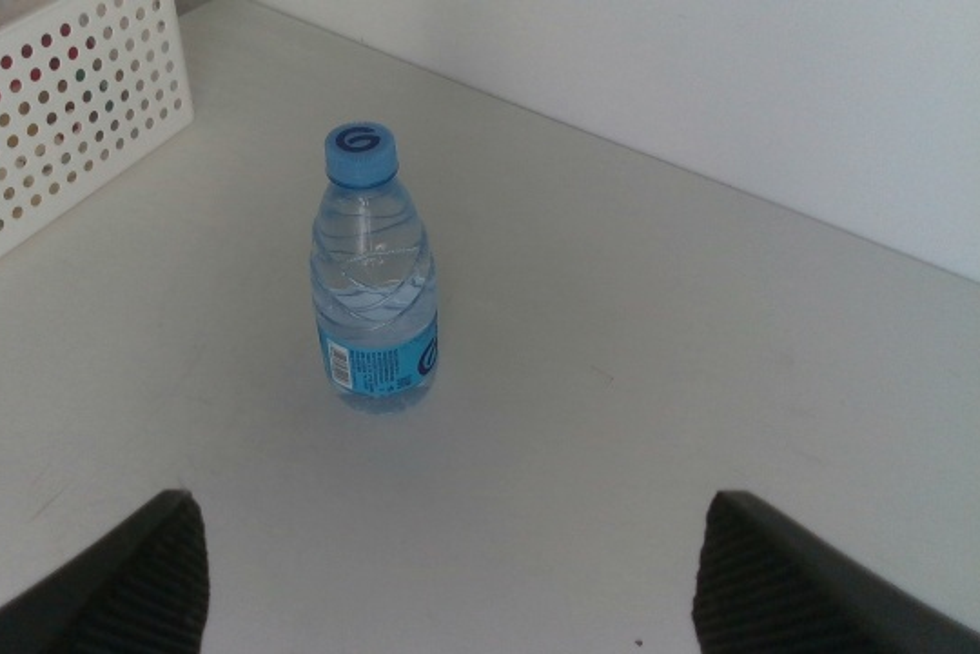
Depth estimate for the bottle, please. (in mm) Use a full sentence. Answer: In camera coordinates, the bottle has a depth of 379 mm.
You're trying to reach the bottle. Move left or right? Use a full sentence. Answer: To reach the bottle, the hand has to go left.
